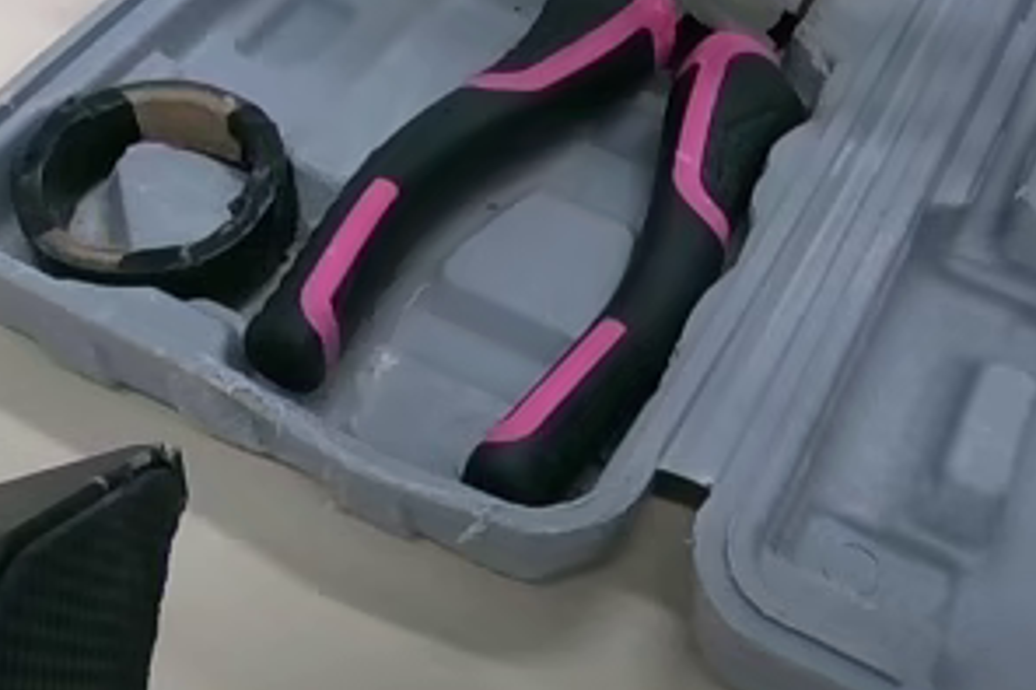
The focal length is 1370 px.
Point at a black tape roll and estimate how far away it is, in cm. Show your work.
Position in the image: (64, 162)
Edge pixels: (12, 190), (295, 190)
Apparent size = 295 - 12 = 283 px
Real size ~ 4.2 cm
Distance from the camera = focal length * real size / apparent size = 1370 * 4.2 / 283 = 20.3 cm
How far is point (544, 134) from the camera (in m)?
0.224
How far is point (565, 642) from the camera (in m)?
0.179
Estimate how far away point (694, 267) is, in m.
0.203
